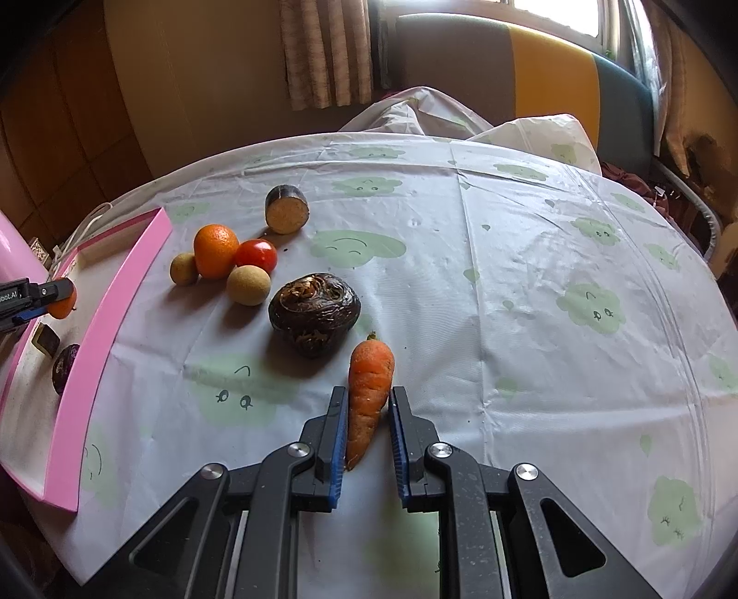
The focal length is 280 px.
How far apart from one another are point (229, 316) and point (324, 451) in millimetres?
123

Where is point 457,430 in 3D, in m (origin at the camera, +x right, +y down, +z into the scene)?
(0.040, 0.048, 0.114)

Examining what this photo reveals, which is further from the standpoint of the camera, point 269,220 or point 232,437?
point 269,220

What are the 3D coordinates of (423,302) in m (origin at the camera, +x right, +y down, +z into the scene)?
(0.033, -0.011, 0.162)

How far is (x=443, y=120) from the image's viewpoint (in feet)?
1.806

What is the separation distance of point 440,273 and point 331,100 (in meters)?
0.976

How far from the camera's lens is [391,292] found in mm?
168

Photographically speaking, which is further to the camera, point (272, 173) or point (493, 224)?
point (272, 173)

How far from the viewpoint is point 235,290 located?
0.160 m

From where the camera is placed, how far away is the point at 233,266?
185mm

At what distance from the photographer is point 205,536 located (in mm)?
42

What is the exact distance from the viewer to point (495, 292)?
16.2cm

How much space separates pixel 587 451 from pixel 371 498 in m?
0.106

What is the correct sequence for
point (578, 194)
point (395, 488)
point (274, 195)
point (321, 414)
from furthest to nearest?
point (578, 194)
point (274, 195)
point (321, 414)
point (395, 488)

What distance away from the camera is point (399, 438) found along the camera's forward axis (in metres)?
0.090

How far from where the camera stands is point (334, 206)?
237 mm

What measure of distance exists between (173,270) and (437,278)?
194 mm

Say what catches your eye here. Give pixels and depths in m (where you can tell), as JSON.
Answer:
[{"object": "tomato", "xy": [257, 255], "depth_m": 0.175}, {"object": "sofa", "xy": [544, 79]}, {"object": "cloud-print cloth", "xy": [531, 286], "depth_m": 0.164}, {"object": "carrot", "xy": [369, 392], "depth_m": 0.117}, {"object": "dark root", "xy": [315, 319], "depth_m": 0.132}]
